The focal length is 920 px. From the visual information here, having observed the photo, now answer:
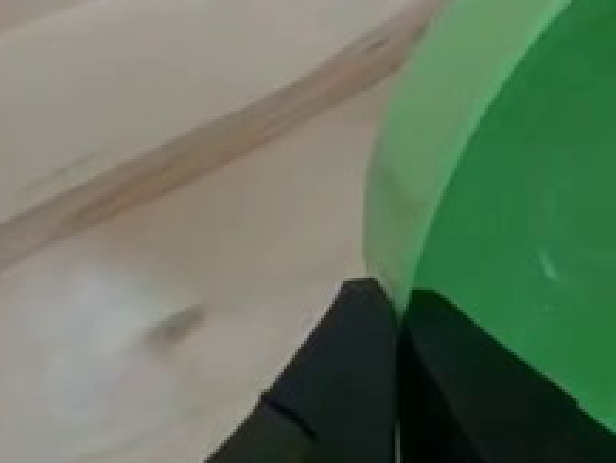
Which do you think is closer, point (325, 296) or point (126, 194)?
point (126, 194)

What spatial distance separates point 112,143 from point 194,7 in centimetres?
4.4

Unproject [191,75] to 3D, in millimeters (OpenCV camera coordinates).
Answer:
(-32, -44, 254)

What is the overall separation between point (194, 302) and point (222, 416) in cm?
3.5

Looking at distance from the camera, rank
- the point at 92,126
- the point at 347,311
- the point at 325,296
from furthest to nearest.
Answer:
the point at 325,296, the point at 92,126, the point at 347,311

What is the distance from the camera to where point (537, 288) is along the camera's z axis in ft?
0.505

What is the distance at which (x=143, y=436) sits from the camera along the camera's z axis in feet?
0.855

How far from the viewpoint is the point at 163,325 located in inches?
10.20

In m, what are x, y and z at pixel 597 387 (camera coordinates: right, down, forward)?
(0.051, 0.027, 0.165)

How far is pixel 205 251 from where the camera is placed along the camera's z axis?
0.261 m

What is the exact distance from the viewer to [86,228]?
0.248 meters

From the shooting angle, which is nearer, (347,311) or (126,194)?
(347,311)

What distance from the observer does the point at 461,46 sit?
10.9 centimetres

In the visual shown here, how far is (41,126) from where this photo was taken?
9.46 inches

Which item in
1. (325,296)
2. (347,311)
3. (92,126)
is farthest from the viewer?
(325,296)

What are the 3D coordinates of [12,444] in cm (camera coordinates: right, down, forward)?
(-7.8, 5.6, 24.7)

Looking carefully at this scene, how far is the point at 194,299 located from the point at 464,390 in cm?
18.8

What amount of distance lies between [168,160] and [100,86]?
2.7 centimetres

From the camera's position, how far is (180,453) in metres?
0.265

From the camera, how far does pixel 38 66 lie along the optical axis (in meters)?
0.238

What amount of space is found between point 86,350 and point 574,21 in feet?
0.545

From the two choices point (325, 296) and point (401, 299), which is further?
point (325, 296)
